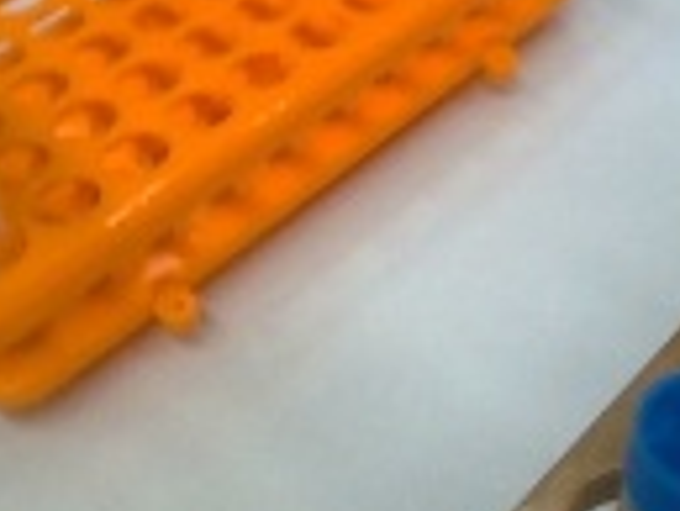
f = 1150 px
If you stretched a string from point (129, 234) straight to the orange rack at (287, 23), how long would it be? Report lengths in m.
Answer: 0.085 metres.
Estimate the camera's range to the orange rack at (287, 23). Report lengths in m.
Answer: 0.327 metres.
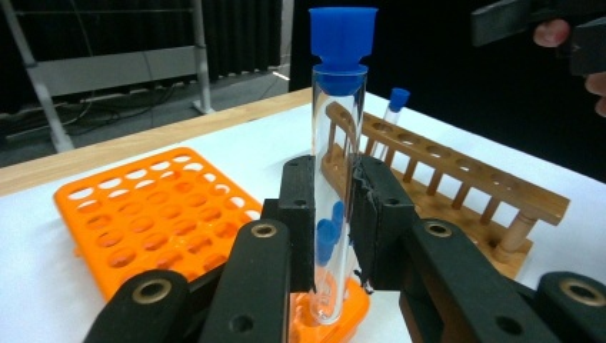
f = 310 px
If you stretched a string from the wooden rack at (458, 177) straight to the blue cap at (339, 79), how long would it be? Report lengths in m.
Answer: 0.235 metres.
Estimate the camera's range to the blue cap at (339, 79). Report lengths in m.
Answer: 0.069 metres.
